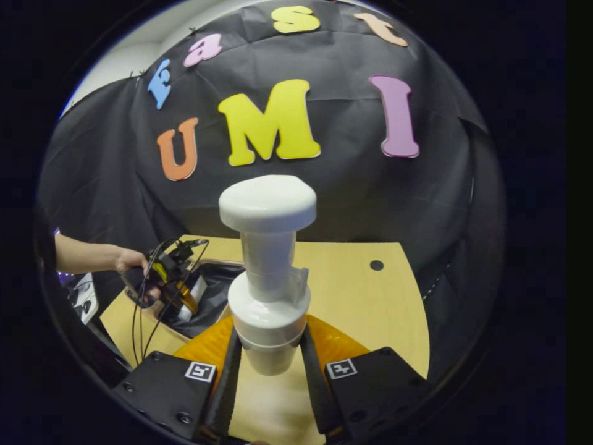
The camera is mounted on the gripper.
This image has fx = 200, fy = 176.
distance from camera to the spot at pixel (135, 335)?
Answer:
38.1cm.
distance from camera to the worktop at pixel (362, 297)?
Answer:
54.7cm.
distance from camera to the spot at pixel (181, 317)?
Answer:
42.7cm.
distance from camera to the spot at pixel (382, 155)?
Answer:
63.6cm.
distance from camera to the spot at pixel (123, 136)?
Answer:
79.5cm.
distance from camera to the spot at pixel (248, 244)?
Answer:
7.2cm.
